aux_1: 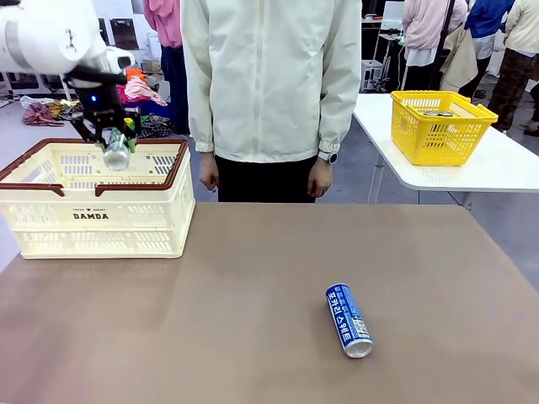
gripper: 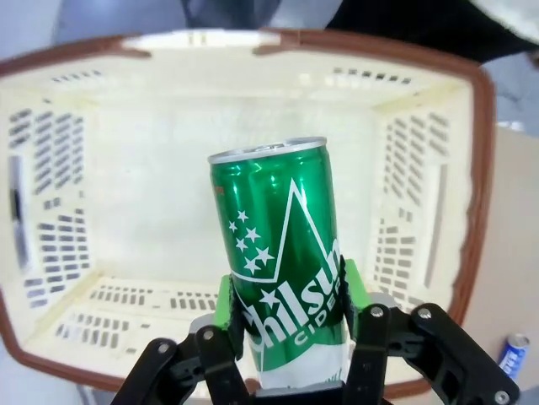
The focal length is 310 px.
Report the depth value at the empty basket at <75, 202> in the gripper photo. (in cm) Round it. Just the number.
32
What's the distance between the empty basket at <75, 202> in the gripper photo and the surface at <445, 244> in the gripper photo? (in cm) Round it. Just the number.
39
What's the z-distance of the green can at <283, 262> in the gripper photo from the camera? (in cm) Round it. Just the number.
11
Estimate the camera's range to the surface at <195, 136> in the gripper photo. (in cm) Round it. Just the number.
35
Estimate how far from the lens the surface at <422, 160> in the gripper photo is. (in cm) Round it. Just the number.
25
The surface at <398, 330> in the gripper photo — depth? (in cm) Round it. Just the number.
10
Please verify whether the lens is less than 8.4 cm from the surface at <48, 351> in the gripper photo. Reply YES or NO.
NO
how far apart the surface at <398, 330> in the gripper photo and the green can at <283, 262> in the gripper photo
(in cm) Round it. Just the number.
5
